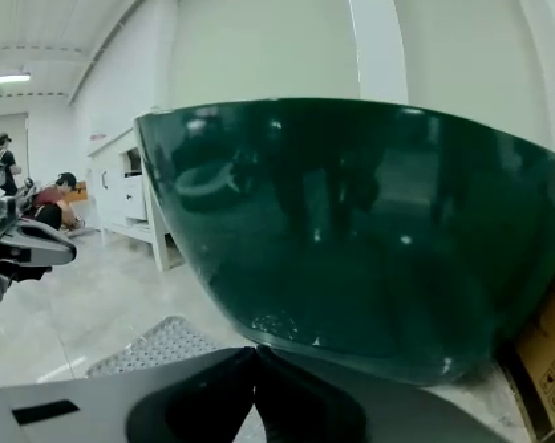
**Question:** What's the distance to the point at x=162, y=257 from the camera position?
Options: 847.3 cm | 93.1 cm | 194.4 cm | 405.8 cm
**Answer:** 93.1 cm

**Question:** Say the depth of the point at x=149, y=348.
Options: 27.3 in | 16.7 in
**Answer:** 16.7 in

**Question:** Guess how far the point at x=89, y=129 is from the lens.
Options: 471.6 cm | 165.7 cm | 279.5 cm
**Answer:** 165.7 cm

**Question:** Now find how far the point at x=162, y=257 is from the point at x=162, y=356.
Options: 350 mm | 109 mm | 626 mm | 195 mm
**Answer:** 626 mm

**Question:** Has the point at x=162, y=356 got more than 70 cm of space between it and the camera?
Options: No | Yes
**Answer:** No

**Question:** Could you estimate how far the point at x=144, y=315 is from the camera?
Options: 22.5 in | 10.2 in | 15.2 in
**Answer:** 22.5 in

